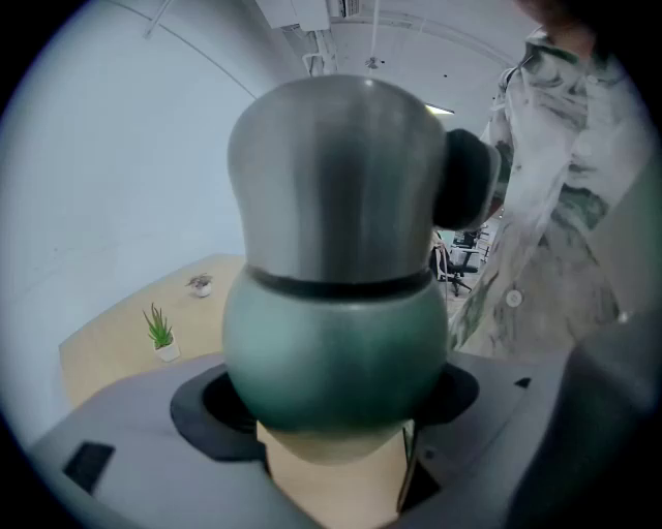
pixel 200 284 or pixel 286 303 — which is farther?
pixel 200 284

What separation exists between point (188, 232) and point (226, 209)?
39.8 centimetres

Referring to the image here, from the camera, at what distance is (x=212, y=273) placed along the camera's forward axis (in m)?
0.691

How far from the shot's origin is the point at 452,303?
6.567ft

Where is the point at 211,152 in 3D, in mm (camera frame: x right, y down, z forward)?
(-849, -801, 802)

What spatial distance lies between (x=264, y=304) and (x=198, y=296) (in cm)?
62.2

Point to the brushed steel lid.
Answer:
(332, 187)

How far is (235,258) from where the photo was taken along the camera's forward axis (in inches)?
35.94

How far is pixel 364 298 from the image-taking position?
0.261ft

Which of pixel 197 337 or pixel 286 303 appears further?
pixel 197 337

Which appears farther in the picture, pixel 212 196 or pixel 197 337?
pixel 212 196

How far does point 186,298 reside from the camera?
471 mm

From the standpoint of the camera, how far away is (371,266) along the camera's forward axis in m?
0.080

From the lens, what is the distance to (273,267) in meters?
0.082

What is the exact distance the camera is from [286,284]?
0.081 metres

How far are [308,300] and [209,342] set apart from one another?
0.427 m

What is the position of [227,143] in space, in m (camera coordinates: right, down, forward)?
(-0.822, -0.965, 0.910)

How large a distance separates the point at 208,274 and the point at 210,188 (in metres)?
0.668
